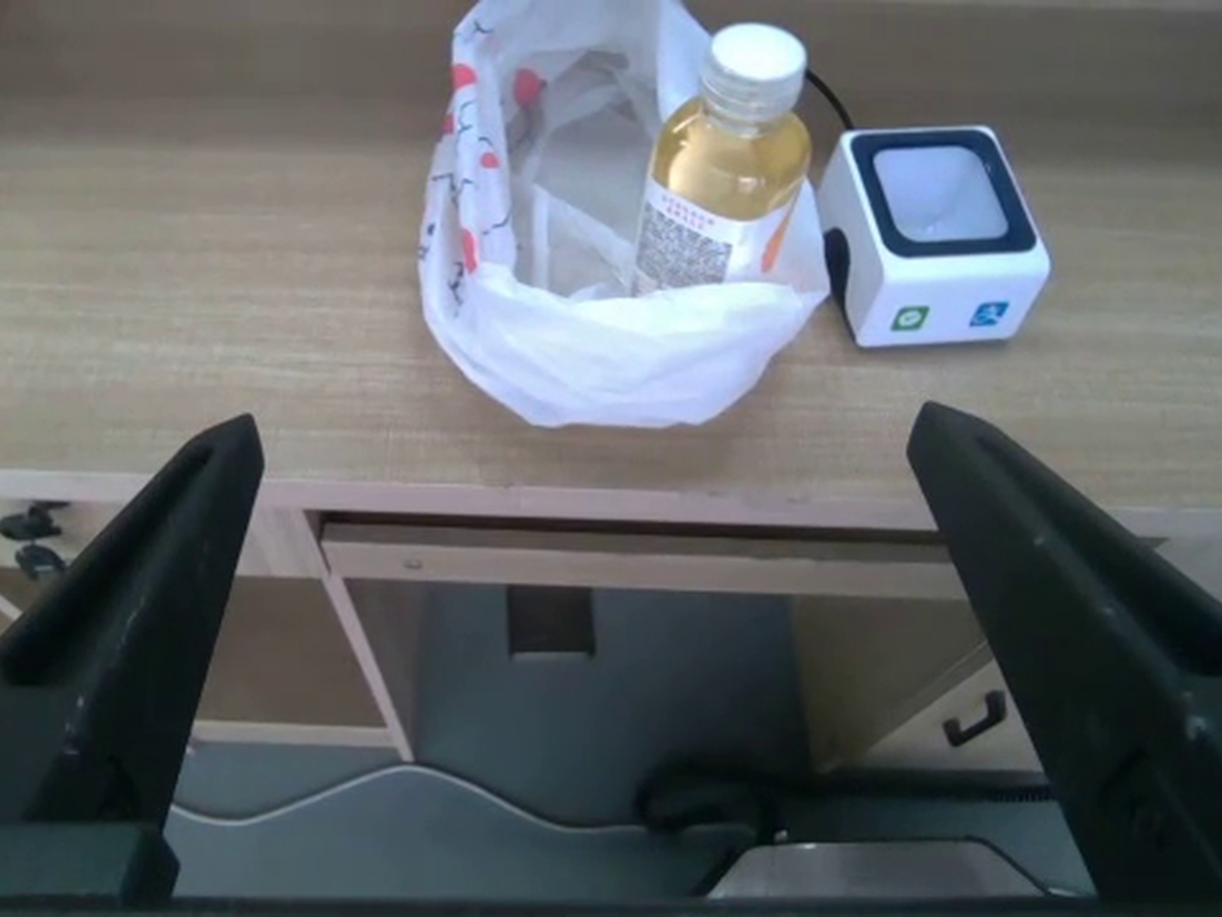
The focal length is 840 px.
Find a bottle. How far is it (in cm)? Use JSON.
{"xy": [734, 143], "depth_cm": 32.1}
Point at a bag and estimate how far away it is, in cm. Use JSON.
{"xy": [574, 72], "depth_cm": 54.2}
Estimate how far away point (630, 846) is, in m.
0.946
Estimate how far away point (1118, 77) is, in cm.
60.5
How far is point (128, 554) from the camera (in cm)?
10.0
